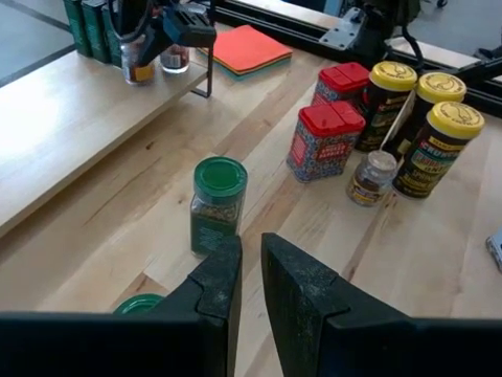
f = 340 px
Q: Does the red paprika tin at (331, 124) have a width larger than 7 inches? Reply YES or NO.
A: NO
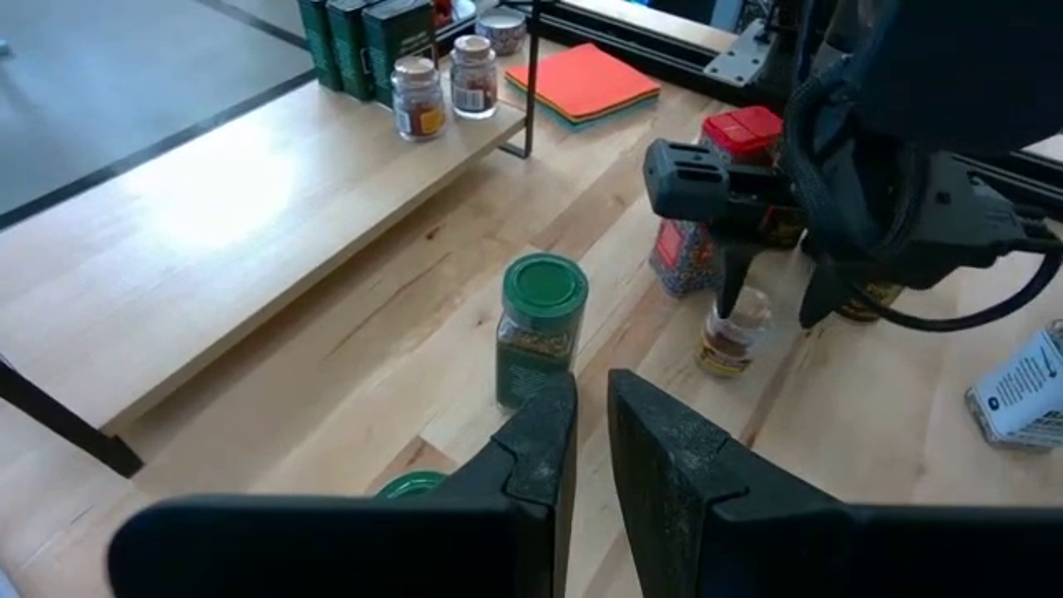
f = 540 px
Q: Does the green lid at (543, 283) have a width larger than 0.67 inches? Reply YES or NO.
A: YES
